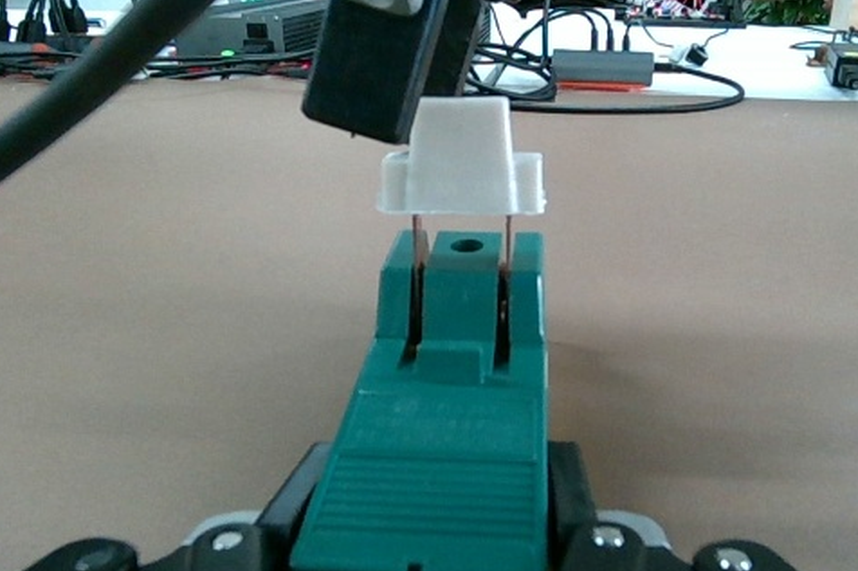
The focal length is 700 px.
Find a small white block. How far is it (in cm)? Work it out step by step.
Location: (462, 159)
Edges: (386, 156), (539, 156)
Size in pixels = 539 − 386 = 153 px
Real size ≈ 3.9 cm
Distance from the camera = focal length × real size / size in pixels = 700 × 3.9 / 153 = 17.8 cm
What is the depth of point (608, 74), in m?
0.64
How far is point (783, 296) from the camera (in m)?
0.27
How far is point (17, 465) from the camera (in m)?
0.18
